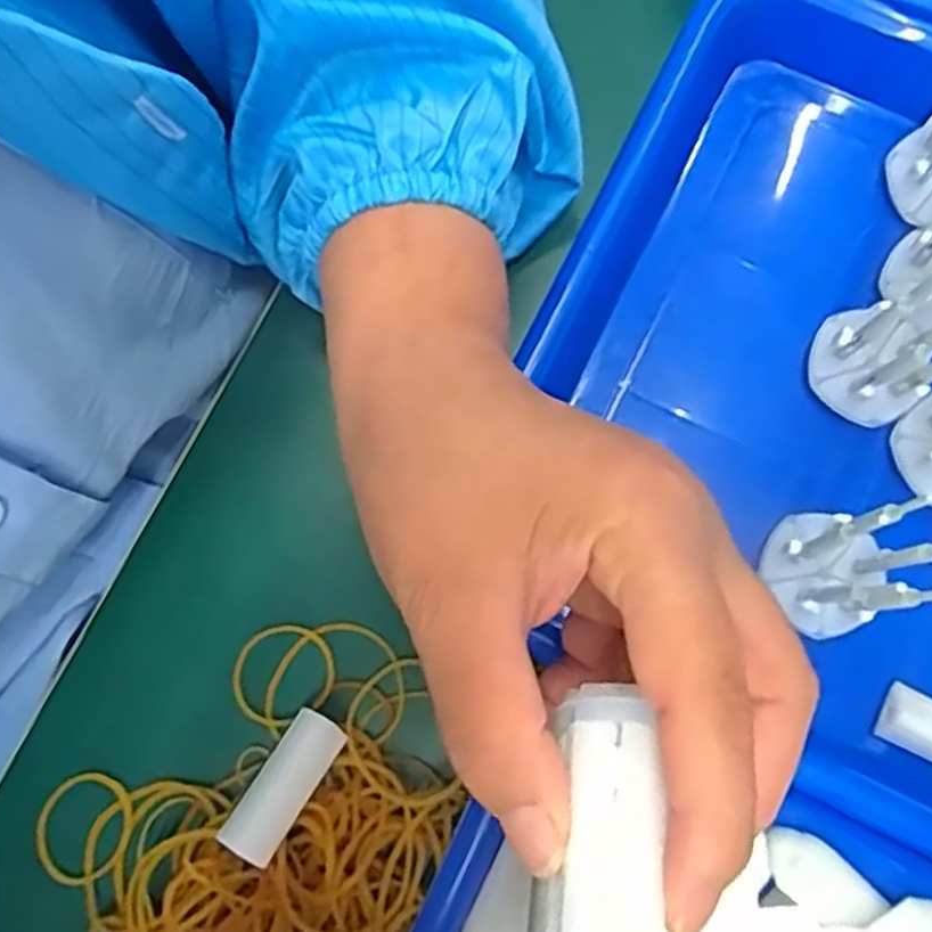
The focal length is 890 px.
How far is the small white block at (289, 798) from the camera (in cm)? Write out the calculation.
Edges: (327, 717), (237, 856)
True size ~ 5.1 cm
Size in pixels = sqrt((327 - 237)**2 + (856 - 717)**2) = 166 px
Depth = focal length * true size / size in pixels = 890 * 5.1 / 166 = 27.3 cm
